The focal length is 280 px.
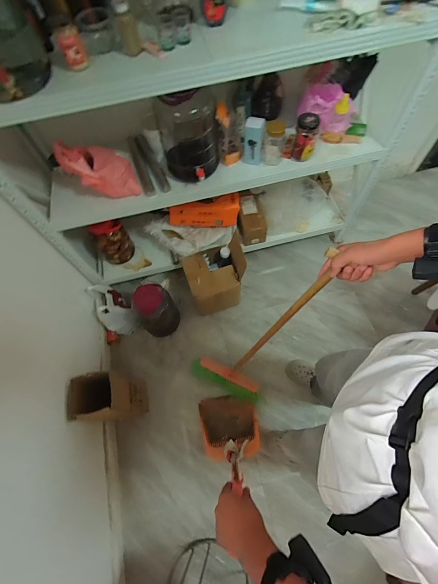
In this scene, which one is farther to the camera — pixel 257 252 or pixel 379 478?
pixel 257 252

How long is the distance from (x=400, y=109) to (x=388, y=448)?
4.487 feet

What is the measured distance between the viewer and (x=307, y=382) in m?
1.333

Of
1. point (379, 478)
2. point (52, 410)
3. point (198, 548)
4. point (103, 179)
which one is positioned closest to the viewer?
point (379, 478)

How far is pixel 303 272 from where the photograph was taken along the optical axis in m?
1.700

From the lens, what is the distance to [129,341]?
4.916 ft

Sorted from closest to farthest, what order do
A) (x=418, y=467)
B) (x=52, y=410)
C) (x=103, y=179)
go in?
(x=418, y=467), (x=103, y=179), (x=52, y=410)

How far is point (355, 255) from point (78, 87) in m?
0.774

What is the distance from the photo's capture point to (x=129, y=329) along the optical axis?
1481mm

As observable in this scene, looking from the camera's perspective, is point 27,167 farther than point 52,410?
No

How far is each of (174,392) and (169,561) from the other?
2.216 feet

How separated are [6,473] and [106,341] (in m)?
0.642

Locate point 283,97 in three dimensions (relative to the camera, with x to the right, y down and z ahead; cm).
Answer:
(26.6, -80.1, 113.5)

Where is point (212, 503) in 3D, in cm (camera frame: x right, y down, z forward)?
(-2.7, 92.3, 119.9)

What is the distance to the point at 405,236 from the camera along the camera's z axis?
1.586 feet

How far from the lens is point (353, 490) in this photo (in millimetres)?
406

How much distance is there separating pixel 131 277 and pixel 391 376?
133.3cm

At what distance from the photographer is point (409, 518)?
0.284 metres

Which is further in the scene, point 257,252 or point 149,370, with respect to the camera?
point 257,252

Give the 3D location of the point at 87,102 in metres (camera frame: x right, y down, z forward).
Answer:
(-0.327, -0.471, 0.685)

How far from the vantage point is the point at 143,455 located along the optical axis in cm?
128.2

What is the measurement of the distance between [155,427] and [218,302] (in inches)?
27.06

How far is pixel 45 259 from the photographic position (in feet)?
4.213
